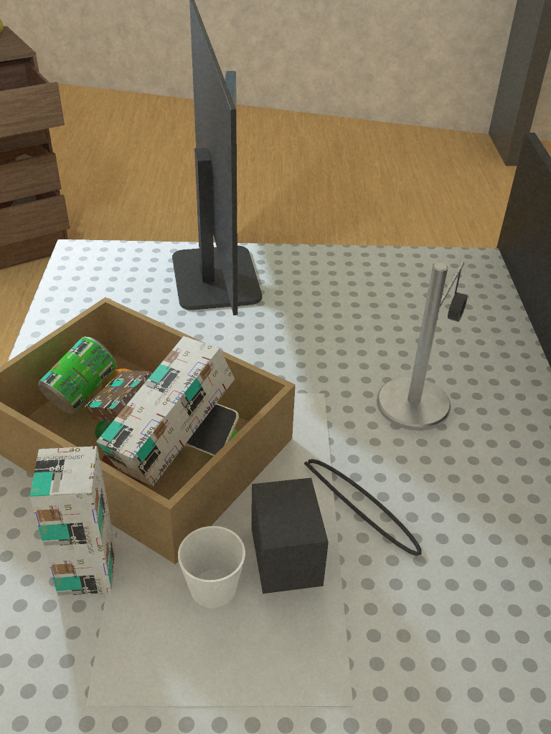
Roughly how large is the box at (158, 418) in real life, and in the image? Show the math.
Physical span ~ 22.3 cm
Opposite edges: (120, 469), (214, 346)
Span in the image = sqrt((214 - 120)**2 + (469 - 346)**2) = 155 px
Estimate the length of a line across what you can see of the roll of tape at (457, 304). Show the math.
Physical span ~ 4.9 cm
Opposite edges: (452, 320), (461, 293)
Span in the image = sqrt((461 - 452)**2 + (320 - 293)**2) = 28 px
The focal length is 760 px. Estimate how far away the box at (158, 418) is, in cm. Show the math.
Distance from the camera = focal length * physical span / span in the image = 760 * 22.3 / 155 = 109.3 cm
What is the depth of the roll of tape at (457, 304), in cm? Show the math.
Distance from the camera = focal length * physical span / span in the image = 760 * 4.9 / 28 = 133.0 cm
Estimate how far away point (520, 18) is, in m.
3.442
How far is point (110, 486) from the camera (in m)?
1.043
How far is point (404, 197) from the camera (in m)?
3.353
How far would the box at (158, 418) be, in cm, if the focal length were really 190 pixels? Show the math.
Distance from the camera = focal length * physical span / span in the image = 190 * 22.3 / 155 = 27.3 cm
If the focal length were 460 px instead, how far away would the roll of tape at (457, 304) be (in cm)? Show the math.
Distance from the camera = focal length * physical span / span in the image = 460 * 4.9 / 28 = 80.5 cm
